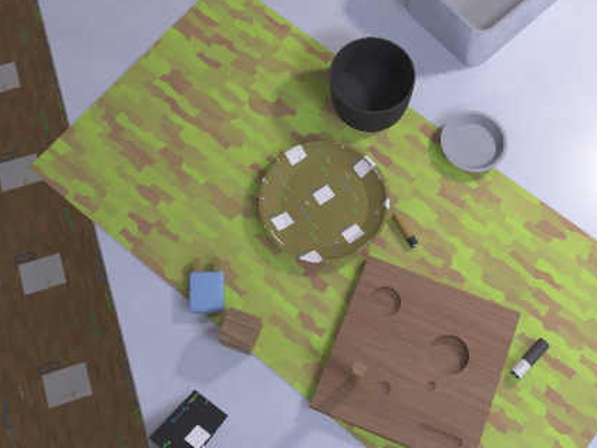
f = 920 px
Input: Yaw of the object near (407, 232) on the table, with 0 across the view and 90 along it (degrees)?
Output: 61
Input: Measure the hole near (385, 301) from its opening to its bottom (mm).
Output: 7
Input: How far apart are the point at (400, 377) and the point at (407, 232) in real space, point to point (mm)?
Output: 165
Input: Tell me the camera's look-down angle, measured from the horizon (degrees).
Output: 71
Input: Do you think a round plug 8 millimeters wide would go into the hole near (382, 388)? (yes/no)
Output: Yes
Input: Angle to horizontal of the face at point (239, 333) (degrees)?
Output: 0
